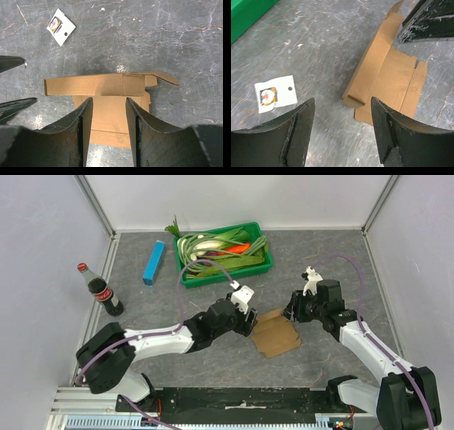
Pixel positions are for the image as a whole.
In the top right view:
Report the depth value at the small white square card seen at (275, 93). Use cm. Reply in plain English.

Seen from the camera, the small white square card seen at (275, 93) lies at a depth of 22.9 centimetres.

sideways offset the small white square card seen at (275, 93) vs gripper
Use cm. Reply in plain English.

To line the gripper up with the small white square card seen at (275, 93), it needs to move 11.3 centimetres to the left.

